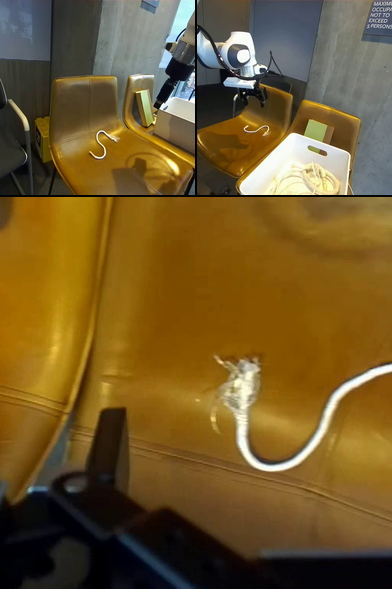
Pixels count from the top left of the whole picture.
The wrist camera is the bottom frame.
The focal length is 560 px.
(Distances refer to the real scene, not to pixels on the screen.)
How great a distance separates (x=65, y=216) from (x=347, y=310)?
0.703 feet

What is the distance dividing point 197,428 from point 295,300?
132mm

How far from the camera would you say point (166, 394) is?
457mm

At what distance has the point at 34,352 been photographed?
17.61 inches

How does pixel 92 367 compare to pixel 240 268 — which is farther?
pixel 92 367

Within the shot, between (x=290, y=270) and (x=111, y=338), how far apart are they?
14.6cm

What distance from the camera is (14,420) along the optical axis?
438 mm

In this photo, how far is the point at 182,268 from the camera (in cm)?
40.5

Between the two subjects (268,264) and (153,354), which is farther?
(153,354)

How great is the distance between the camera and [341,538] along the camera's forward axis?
45.9cm

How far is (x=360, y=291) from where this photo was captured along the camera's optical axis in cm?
40.2

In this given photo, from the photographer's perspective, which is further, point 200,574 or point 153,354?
point 153,354

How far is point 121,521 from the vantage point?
102 millimetres

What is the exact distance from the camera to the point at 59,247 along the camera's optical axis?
40.6 centimetres

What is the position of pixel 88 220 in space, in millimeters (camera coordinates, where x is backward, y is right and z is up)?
(-392, -76, 122)

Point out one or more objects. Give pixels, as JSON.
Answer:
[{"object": "white rope", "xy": [325, 418]}]

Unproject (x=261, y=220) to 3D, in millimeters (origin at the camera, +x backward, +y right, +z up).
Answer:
(-381, 45, 118)

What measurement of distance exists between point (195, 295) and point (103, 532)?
33.1 cm
